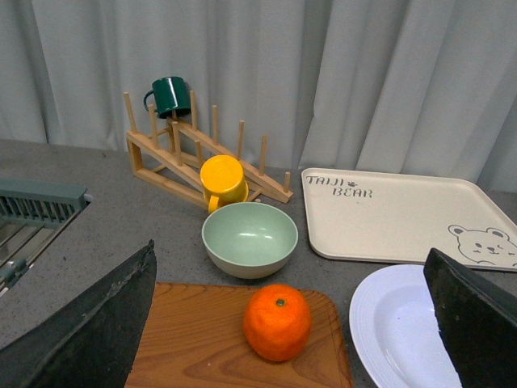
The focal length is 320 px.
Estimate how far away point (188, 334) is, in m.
0.37
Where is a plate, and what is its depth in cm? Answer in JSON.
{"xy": [396, 331], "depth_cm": 39.6}
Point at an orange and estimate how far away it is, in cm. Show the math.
Position in the image: (276, 321)
Edge pixels: (266, 360), (288, 286)
Size in pixels = √((288 − 266)² + (360 − 286)²) = 77 px
True size ≈ 7.9 cm
Distance from the camera = focal length × true size / size in pixels = 320 × 7.9 / 77 = 32.8 cm
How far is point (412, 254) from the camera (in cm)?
52.7
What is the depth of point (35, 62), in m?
0.70
